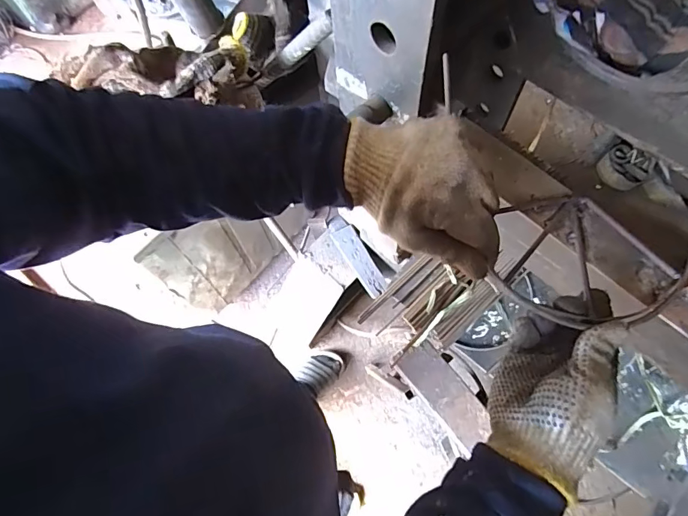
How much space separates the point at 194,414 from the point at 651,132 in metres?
0.658

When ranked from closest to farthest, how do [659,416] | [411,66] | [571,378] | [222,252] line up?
[571,378] < [411,66] < [659,416] < [222,252]

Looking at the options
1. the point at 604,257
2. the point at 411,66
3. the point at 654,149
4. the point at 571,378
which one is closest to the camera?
the point at 571,378

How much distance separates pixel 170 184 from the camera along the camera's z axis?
12.29 inches

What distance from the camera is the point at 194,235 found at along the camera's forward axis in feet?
3.252

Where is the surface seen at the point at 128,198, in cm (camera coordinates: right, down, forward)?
(-14.8, -4.0, 30.8)

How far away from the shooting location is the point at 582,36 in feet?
1.526

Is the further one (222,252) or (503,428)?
(222,252)

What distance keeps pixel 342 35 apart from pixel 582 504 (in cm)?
123.9

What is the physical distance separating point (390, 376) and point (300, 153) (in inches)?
34.24

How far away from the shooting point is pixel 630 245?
38.1 centimetres

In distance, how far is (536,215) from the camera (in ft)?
1.306

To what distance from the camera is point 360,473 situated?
1.174 meters

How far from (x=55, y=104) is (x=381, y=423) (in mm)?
1128

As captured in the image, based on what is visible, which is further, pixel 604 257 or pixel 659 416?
pixel 659 416

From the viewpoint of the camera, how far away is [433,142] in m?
0.321

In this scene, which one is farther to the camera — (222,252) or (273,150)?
(222,252)

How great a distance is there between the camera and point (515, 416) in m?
0.327

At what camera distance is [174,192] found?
0.316 m

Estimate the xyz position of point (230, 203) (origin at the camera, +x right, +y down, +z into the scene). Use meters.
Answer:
(-0.084, -0.041, 0.333)

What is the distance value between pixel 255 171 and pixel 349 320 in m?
1.020

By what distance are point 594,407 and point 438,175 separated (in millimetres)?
193

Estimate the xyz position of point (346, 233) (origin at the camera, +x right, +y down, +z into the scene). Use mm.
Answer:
(8, -63, 1143)
